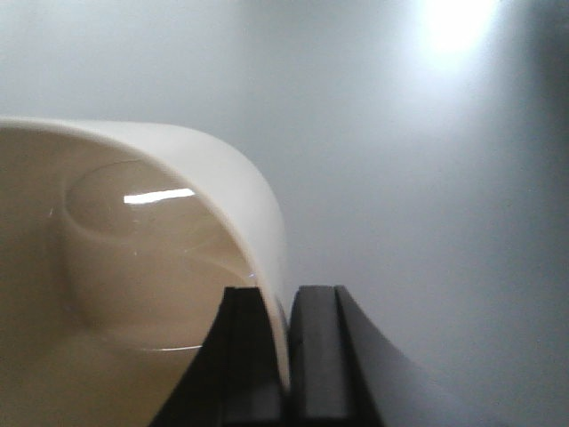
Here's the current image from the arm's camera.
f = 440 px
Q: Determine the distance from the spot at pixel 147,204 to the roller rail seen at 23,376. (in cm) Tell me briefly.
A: I can't find the roller rail in this picture.
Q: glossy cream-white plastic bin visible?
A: yes
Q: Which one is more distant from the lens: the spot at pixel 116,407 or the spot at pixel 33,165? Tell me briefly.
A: The spot at pixel 116,407 sits farther back.
